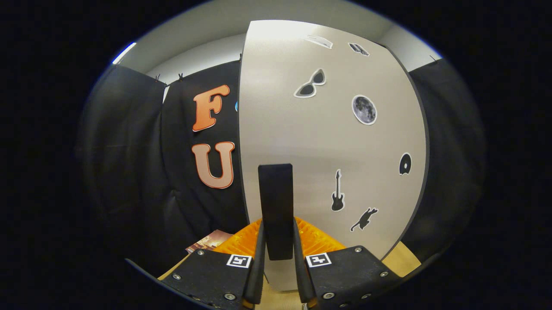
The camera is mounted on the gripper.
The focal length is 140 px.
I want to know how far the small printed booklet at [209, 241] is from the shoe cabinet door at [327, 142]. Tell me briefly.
Somewhere around 65.8 cm.

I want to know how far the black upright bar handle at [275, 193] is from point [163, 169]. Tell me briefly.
Somewhere around 92.2 cm.

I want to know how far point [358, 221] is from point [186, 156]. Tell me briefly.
Somewhere around 89.3 cm.

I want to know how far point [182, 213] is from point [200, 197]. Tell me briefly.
Somewhere around 20.5 cm.

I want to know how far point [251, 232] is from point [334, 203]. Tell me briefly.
Somewhere around 11.5 cm.

